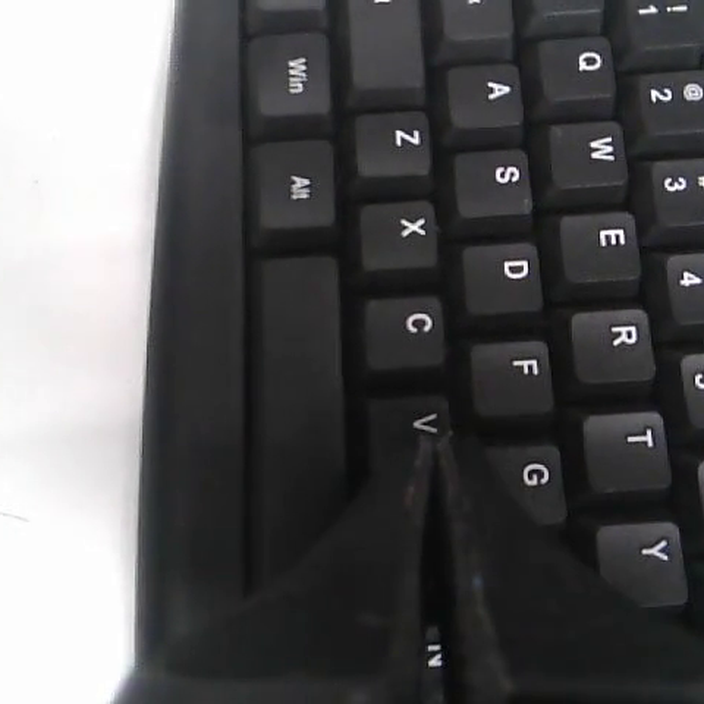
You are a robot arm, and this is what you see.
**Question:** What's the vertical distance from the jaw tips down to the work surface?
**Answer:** 2.2 centimetres

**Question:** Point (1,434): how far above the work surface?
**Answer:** 0.0 centimetres

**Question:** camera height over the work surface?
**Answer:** 14.7 centimetres

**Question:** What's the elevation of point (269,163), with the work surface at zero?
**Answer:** 1.7 centimetres

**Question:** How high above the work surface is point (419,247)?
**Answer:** 1.8 centimetres

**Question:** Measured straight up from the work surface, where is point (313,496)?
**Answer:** 1.8 centimetres

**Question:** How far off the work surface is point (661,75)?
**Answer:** 1.8 centimetres

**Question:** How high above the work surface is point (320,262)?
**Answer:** 1.8 centimetres

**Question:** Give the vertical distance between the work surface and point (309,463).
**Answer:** 1.7 centimetres

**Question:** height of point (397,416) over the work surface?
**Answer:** 1.8 centimetres

